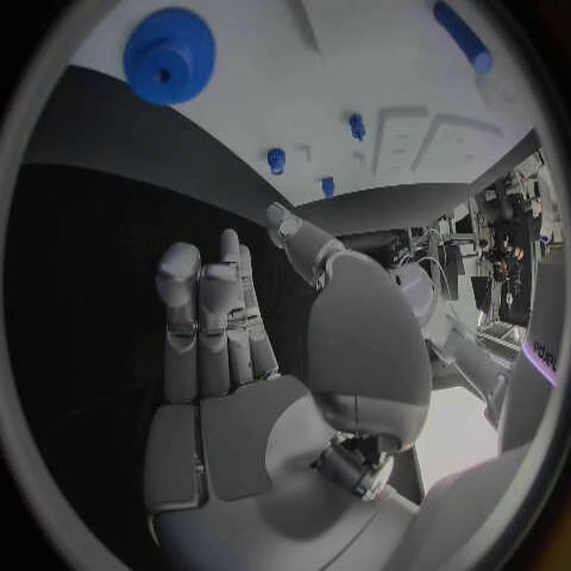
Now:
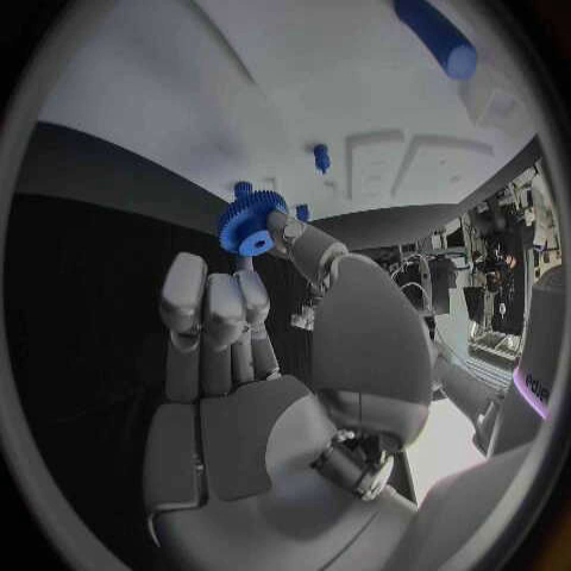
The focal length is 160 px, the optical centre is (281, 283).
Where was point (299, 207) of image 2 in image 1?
[325, 179]
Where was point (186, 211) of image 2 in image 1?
[210, 182]
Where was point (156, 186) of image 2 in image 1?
[185, 151]
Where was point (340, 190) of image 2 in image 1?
[367, 164]
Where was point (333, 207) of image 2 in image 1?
[356, 181]
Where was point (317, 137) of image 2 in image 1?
[354, 107]
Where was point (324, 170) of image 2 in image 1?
[360, 138]
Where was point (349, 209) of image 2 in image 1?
[372, 185]
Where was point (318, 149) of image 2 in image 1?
[353, 119]
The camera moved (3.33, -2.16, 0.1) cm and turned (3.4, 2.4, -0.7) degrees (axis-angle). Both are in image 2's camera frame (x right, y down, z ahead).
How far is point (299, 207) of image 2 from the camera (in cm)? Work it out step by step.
Same point in image 1: (325, 179)
Lens distortion: too large to triangulate
Estimated depth ≈ 23.5 cm
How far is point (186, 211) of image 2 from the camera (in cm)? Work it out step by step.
Same point in image 1: (210, 182)
Lens distortion: too large to triangulate
Estimated depth ≈ 21.5 cm
